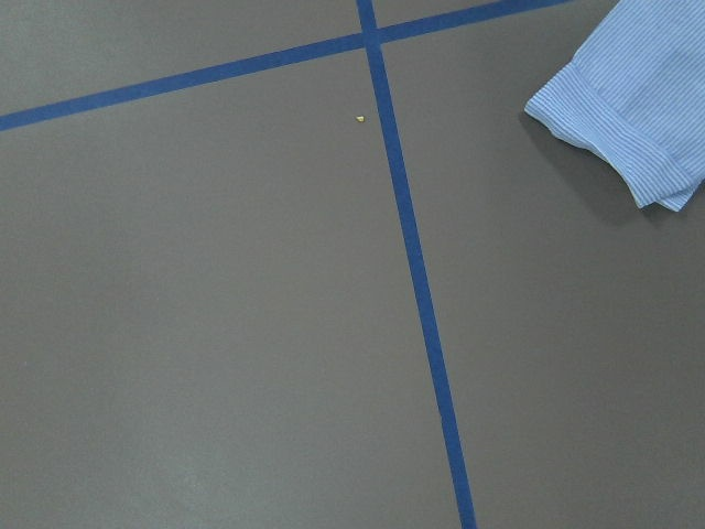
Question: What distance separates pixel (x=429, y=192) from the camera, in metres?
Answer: The depth is 0.335 metres.

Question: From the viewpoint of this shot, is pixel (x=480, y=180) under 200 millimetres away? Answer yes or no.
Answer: no

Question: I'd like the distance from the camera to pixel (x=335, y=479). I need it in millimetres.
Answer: About 347 millimetres from the camera.

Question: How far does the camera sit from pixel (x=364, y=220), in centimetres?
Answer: The depth is 33.8 centimetres.

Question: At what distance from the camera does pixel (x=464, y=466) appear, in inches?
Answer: About 13.4 inches from the camera.

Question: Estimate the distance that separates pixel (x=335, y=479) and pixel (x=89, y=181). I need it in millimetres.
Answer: Looks like 261 millimetres.

